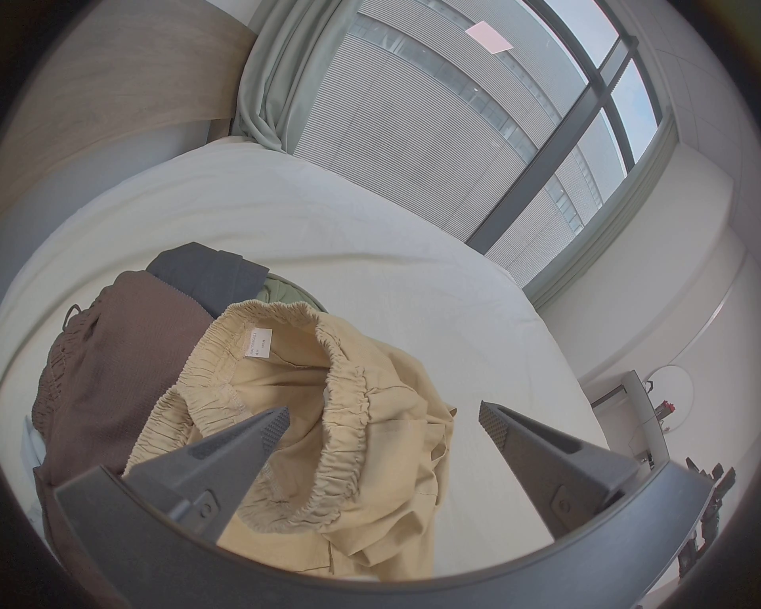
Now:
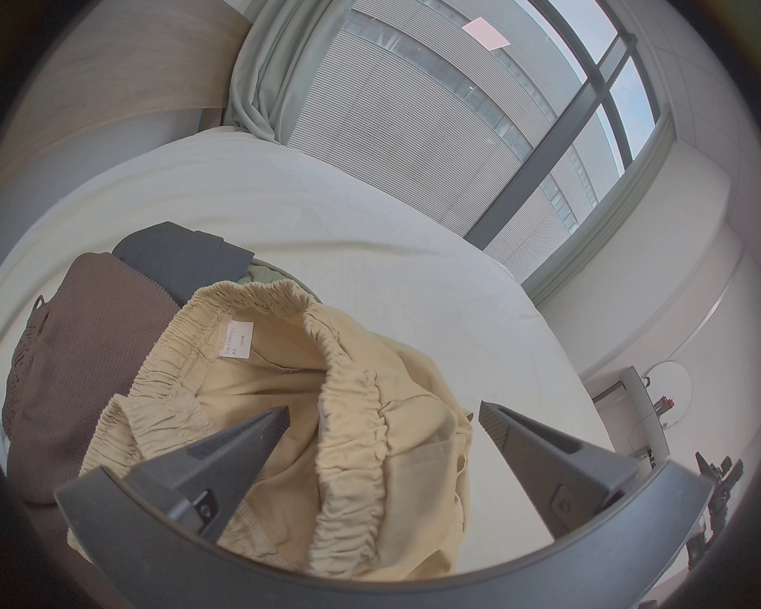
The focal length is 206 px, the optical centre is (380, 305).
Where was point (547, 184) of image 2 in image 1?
[552, 186]
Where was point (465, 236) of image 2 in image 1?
[467, 240]
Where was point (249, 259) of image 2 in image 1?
[265, 274]
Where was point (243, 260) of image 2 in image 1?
[260, 275]
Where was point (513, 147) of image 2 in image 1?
[518, 149]
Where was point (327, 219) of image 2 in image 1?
[332, 232]
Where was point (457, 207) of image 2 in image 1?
[459, 212]
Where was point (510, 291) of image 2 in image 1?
[509, 295]
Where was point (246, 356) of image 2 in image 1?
[267, 356]
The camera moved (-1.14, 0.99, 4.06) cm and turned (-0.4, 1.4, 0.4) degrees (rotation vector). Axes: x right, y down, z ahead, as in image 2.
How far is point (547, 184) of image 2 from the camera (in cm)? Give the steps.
Same point in image 1: (552, 186)
Lens distortion: too large to triangulate
Depth ~ 101.9 cm
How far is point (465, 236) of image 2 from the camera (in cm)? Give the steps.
Same point in image 1: (467, 240)
Lens distortion: small
Without the rotation = (467, 240) rotated by (0.4, -1.4, -0.4) degrees = (461, 238)
Parallax in x = 461 - 465 = -4 px, too small to triangulate
Depth ~ 138.1 cm
